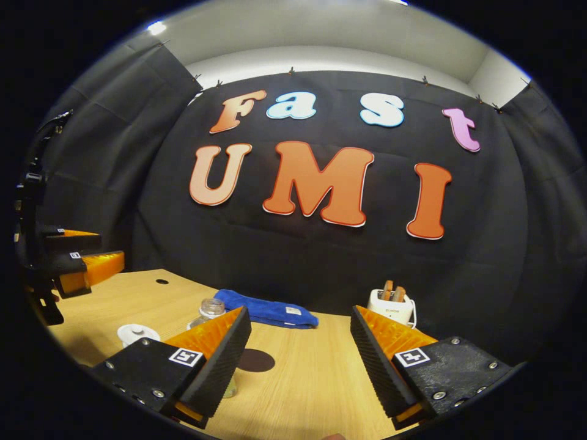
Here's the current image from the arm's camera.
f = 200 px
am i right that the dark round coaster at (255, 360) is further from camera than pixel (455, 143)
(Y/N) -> N
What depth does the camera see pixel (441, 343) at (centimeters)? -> 5.7 cm
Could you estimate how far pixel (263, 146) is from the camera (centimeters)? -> 74.4 cm
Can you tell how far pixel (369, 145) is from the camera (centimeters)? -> 63.7 cm
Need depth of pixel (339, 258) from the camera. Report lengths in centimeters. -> 60.8 cm
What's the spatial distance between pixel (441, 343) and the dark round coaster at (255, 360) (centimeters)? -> 39.4 cm
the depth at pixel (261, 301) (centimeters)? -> 61.1 cm
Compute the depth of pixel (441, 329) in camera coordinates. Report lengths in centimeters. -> 46.0 cm
